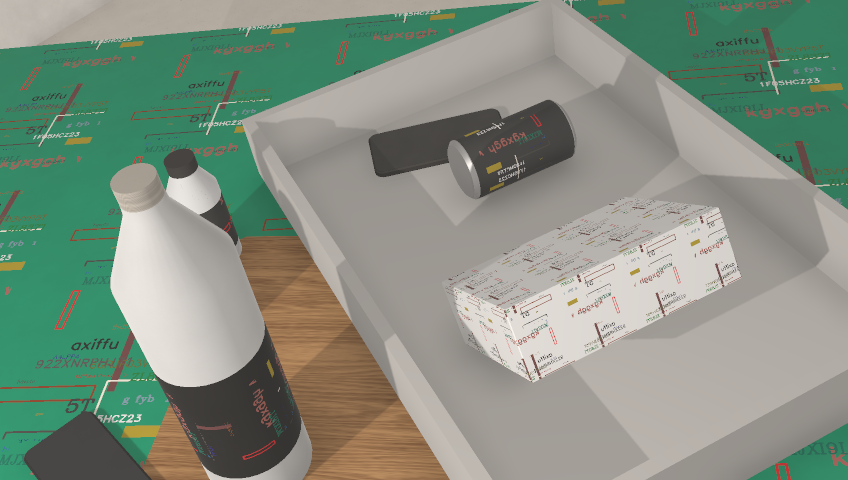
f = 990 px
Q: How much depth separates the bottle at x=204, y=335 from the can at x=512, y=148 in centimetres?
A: About 33.1 centimeters
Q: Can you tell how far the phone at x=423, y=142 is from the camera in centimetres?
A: About 110.8 centimeters
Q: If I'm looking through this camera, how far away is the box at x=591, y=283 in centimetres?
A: About 75.5 centimeters
